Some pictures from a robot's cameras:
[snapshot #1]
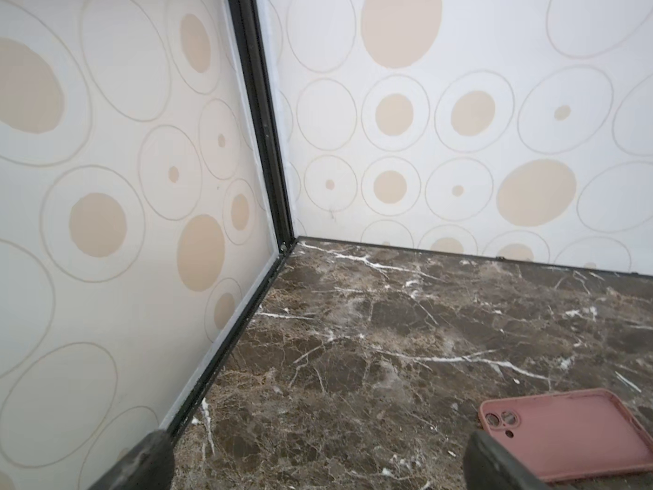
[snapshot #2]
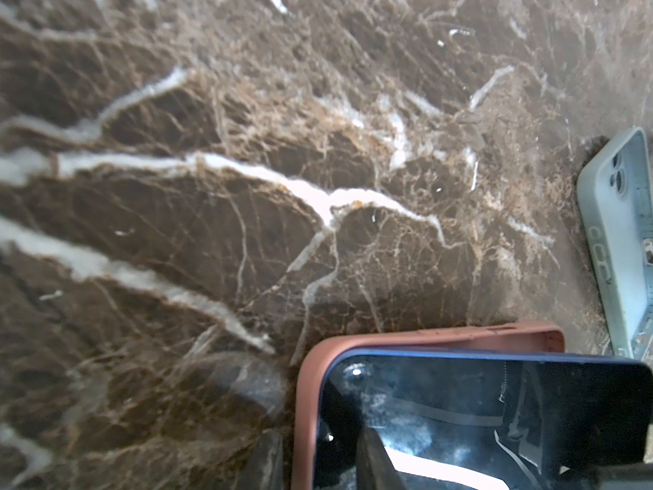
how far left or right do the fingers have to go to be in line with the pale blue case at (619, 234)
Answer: 9 inches right
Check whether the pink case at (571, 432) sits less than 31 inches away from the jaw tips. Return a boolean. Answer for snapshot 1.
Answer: true
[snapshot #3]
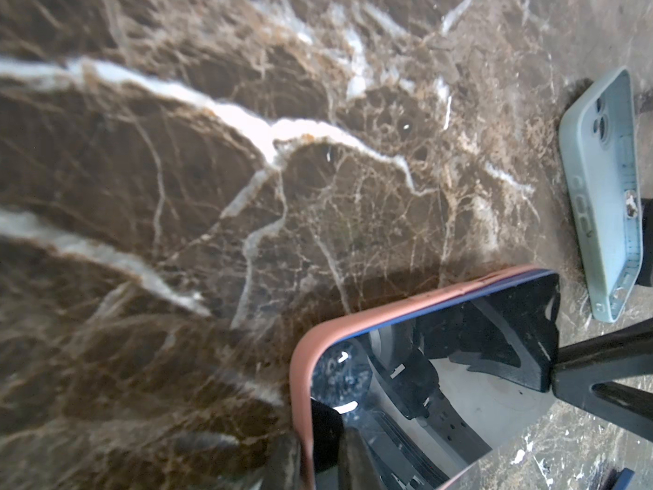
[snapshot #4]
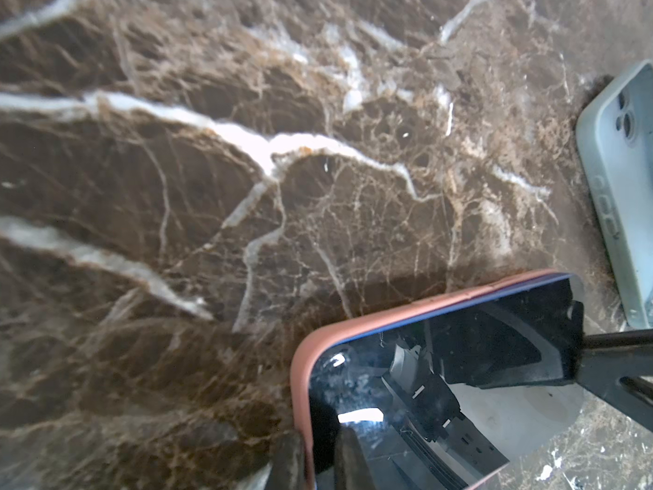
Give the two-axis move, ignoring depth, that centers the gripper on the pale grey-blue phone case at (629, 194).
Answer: 8 inches right / 2 inches up
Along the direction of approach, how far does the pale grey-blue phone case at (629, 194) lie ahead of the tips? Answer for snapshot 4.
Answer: approx. 5 inches
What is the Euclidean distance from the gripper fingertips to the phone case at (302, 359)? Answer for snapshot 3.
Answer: approx. 1 inch
